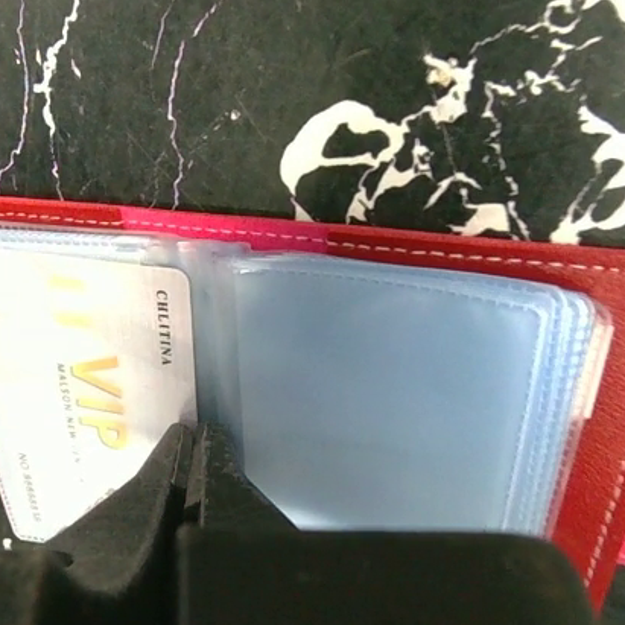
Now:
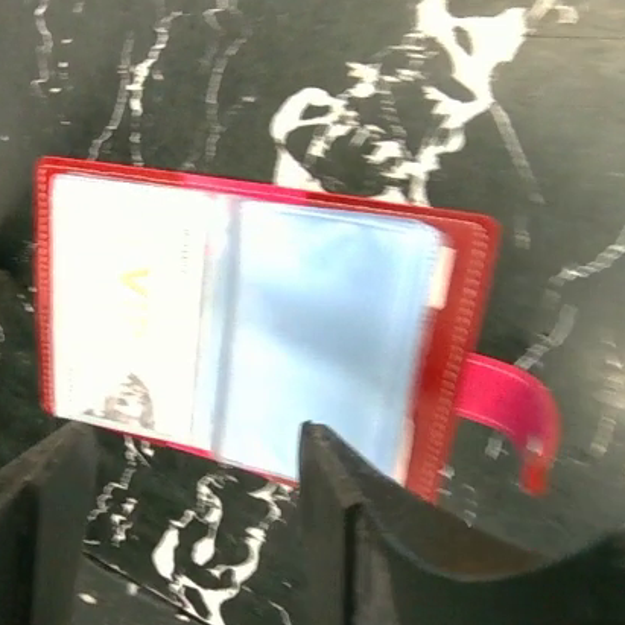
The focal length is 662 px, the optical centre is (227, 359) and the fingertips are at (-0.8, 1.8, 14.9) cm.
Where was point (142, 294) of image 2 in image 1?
[111, 392]
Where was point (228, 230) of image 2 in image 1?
[216, 308]
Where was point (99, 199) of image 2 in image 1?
[9, 272]
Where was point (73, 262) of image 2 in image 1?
out of view
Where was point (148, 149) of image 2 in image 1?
[73, 188]
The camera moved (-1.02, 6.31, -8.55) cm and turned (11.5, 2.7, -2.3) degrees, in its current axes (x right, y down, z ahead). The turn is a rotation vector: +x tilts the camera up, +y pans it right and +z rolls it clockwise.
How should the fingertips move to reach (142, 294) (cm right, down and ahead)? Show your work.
Same point in image 1: (111, 392)
Lens distortion: small
Without the rotation = (111, 392) rotated by (-11.5, -2.7, 2.3) degrees = (70, 524)
Parallax in y = 524 - 294 = 230 px
Pixels from centre = 524 - 359 = 165 px
Depth = (focal length × move down - pixels from centre × move ahead) / parallax = (662 × 6.31 - 165 × (-8.55)) / 230 = (4177.22 - (-1410.75)) / 230 = 5587.97 / 230 = 24.3 cm
Right of the camera = (x - centre x) × depth / focal length = (142 - 227) × 24.3 / 662 = -3.1 cm
Down from the camera = (y - centre y) × depth / focal length = (294 - 359) × 24.3 / 662 = -2.4 cm
Offset = (right, down, depth) - fingertips = (-3.1, -2.4, 24.3) - (-0.8, 1.8, 14.9) = (-2.3, -4.2, 9.4) cm
Is that point where the fingertips would close? no
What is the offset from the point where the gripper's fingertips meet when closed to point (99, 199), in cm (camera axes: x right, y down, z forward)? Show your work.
Same point in image 1: (9, 272)
Lens distortion: small
Without the rotation = (9, 272) rotated by (-11.5, -2.7, 2.3) degrees = (-23, 396)
Parallax in y = 396 - 199 = 197 px
Pixels from centre = 396 - 359 = 37 px
Depth = (focal length × move down - pixels from centre × move ahead) / parallax = (662 × 6.31 - 37 × (-8.55)) / 197 = (4177.22 - (-316.35)) / 197 = 4493.57 / 197 = 22.8 cm
Right of the camera = (x - centre x) × depth / focal length = (99 - 227) × 22.8 / 662 = -4.4 cm
Down from the camera = (y - centre y) × depth / focal length = (199 - 359) × 22.8 / 662 = -5.5 cm
Offset = (right, down, depth) - fingertips = (-4.4, -5.5, 22.8) - (-0.8, 1.8, 14.9) = (-3.6, -7.3, 7.9) cm
Is that point where the fingertips would close? no
